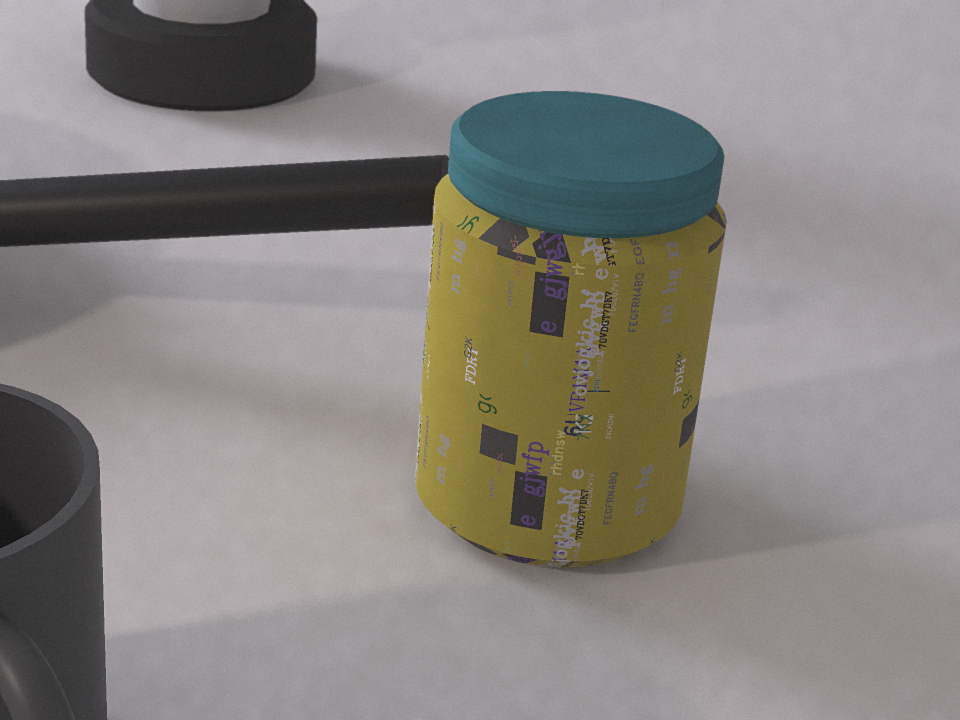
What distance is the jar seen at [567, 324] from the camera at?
430 mm.

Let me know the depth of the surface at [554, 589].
461 mm.

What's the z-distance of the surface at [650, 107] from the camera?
470 mm.

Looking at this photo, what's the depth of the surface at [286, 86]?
785 mm.

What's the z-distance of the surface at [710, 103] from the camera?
837 mm.

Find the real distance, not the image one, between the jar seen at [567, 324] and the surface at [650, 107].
77 mm.

